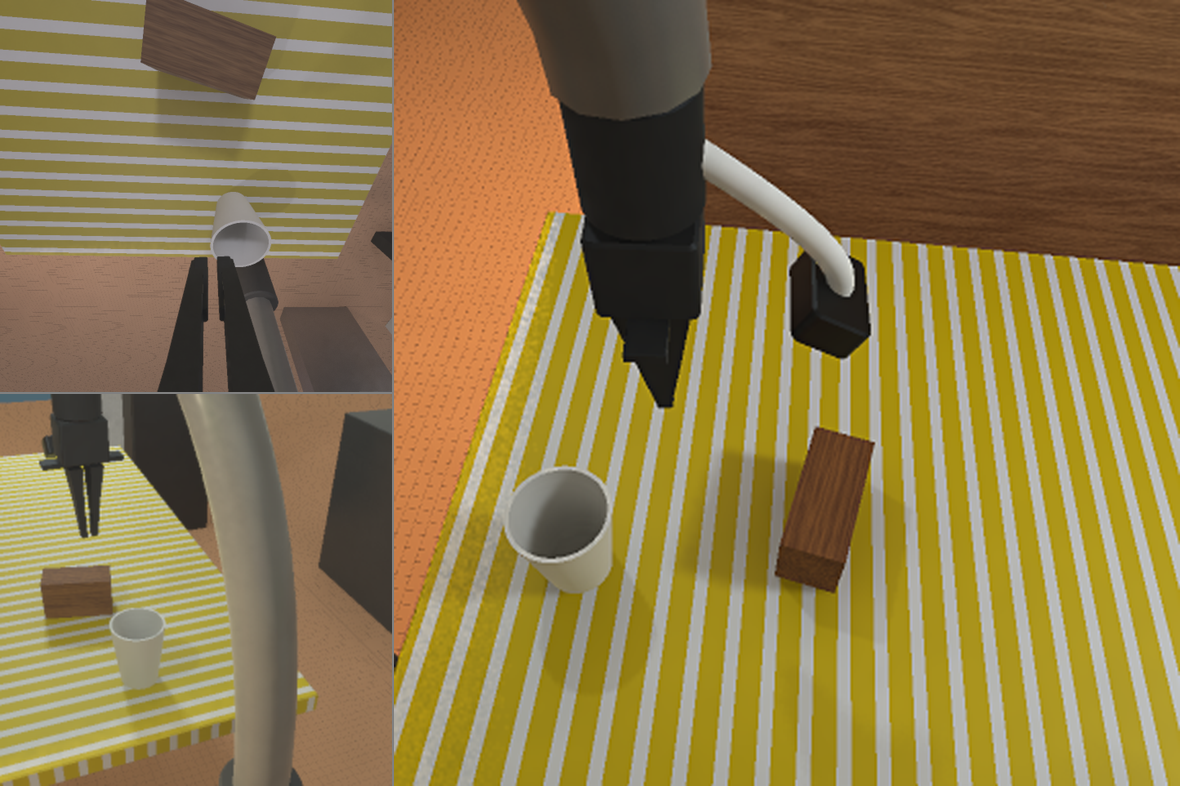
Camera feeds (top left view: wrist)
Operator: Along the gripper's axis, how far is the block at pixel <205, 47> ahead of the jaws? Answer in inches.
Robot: 4.8 in
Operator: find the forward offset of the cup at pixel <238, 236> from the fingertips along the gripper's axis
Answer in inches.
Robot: 5.6 in
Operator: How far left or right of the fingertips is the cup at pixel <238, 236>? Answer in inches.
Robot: right 1.6 in
